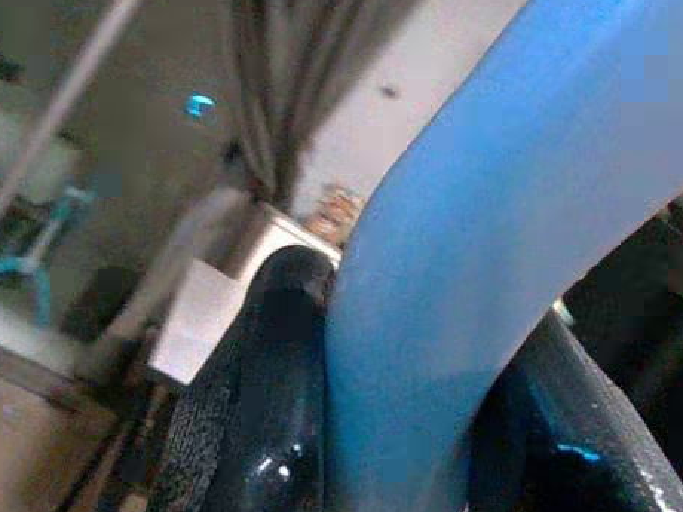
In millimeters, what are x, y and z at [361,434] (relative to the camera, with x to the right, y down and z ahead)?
(2, 19, 67)

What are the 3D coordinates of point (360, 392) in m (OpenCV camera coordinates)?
(0.002, 0.014, 0.065)

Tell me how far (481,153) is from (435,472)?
3.7 centimetres

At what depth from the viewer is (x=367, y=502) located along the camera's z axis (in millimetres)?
71

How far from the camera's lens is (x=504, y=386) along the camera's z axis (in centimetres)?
6.4

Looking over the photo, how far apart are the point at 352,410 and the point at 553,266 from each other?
0.026m

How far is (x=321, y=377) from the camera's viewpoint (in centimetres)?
6.2

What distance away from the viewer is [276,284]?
0.072 metres

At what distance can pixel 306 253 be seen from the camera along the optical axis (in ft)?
0.269

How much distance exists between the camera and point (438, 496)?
72 millimetres

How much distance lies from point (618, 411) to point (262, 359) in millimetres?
35

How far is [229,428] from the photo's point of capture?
0.056m

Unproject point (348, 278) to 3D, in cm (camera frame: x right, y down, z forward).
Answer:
(0.1, 0.2, 6.4)

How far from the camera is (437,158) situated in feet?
0.192

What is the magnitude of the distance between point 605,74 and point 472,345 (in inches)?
1.12

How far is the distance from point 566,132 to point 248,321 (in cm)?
3.8

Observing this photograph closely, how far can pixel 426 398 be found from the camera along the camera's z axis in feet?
0.211
